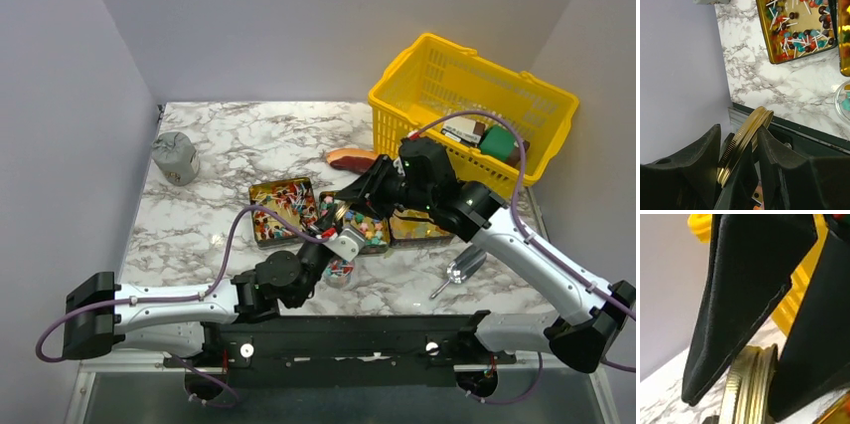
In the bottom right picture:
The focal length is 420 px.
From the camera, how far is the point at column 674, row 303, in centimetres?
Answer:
About 73.8 cm
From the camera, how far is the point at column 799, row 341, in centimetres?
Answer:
About 15.8 cm
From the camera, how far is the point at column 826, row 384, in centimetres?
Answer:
About 14.0 cm
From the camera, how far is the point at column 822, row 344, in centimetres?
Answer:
About 14.6 cm
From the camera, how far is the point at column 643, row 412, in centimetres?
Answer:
About 67.7 cm
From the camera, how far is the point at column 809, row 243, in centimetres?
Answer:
About 10.1 cm
